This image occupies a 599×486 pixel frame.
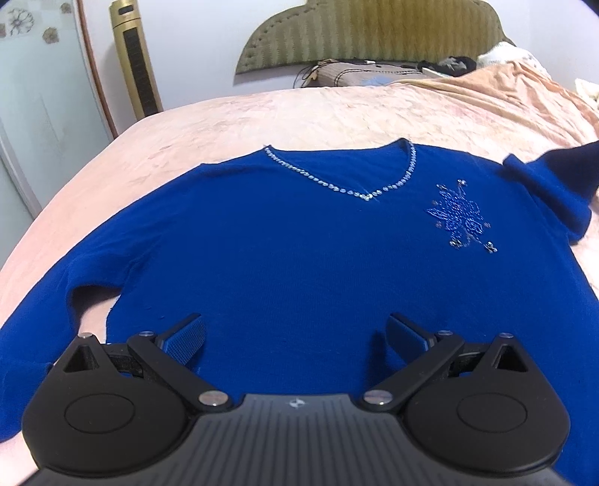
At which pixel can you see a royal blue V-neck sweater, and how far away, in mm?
(284, 239), 232 mm

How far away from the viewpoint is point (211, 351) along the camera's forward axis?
6.42 inches

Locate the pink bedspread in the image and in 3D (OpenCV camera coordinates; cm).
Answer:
(232, 119), at (-12.1, -25.1, 50.4)

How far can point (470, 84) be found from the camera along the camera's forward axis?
0.569 meters

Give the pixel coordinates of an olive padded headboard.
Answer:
[374,33]

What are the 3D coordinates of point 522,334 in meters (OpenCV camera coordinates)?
(0.160, 0.061, 0.142)

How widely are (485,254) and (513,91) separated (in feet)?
2.388

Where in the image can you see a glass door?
(33, 111)

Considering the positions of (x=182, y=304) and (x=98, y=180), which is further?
(x=98, y=180)

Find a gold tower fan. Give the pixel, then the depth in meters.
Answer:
(137,56), 0.848 meters

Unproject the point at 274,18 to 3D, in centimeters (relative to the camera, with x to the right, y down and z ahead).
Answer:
(-9.5, -112.5, 104.0)

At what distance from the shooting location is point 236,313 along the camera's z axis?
0.184m

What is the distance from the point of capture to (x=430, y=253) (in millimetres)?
207

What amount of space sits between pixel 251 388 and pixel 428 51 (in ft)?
6.112

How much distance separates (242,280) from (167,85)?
4.738ft

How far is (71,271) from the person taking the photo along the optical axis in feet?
0.621

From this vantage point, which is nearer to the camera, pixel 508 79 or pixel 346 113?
pixel 346 113

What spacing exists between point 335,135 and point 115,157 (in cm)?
42.0

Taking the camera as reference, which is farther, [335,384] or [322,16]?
[322,16]

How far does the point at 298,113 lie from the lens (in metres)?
0.487

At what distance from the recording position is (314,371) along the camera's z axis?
0.150 m

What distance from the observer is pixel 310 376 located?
0.485 ft
